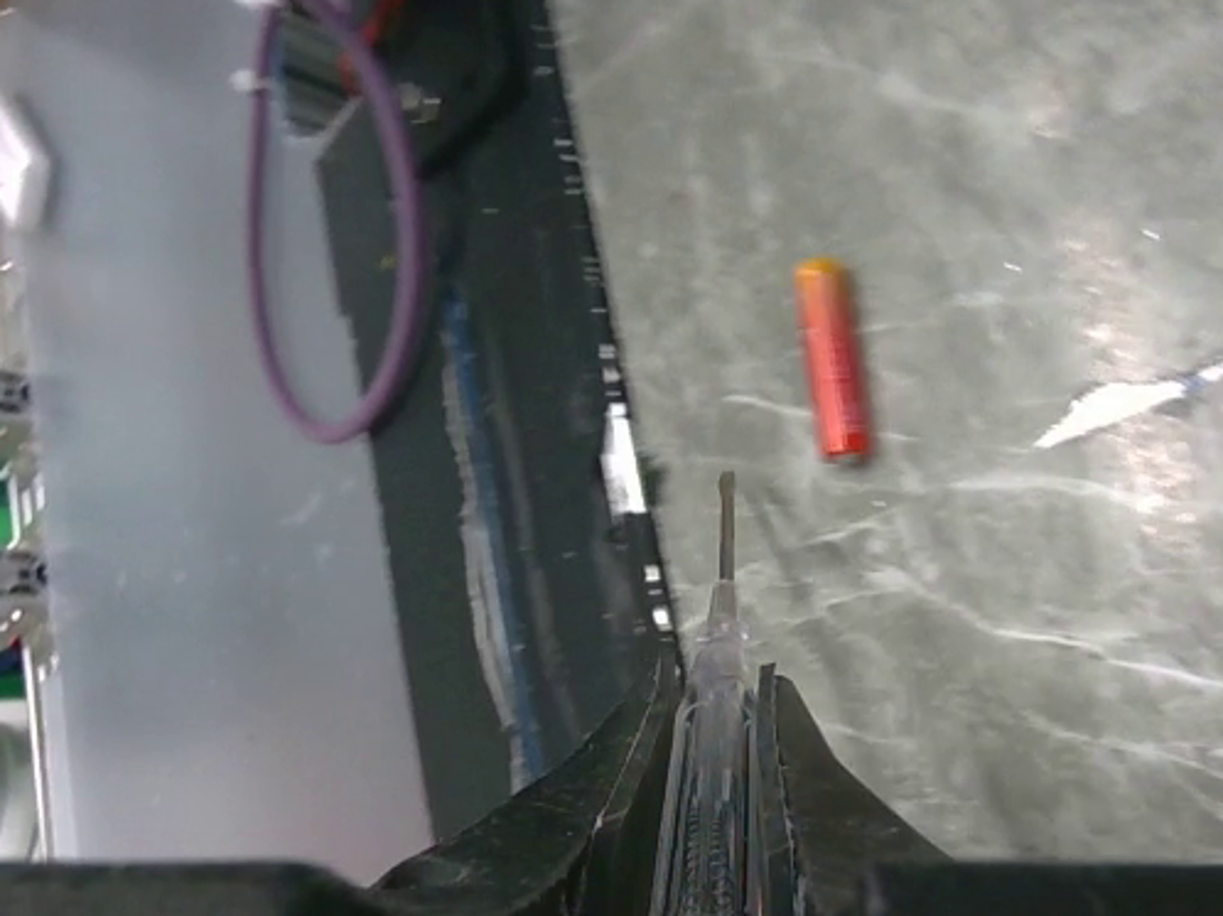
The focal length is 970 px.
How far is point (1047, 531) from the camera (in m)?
0.181
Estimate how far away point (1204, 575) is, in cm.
16.3
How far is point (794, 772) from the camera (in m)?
0.101
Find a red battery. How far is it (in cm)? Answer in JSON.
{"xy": [823, 298], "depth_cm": 20.8}
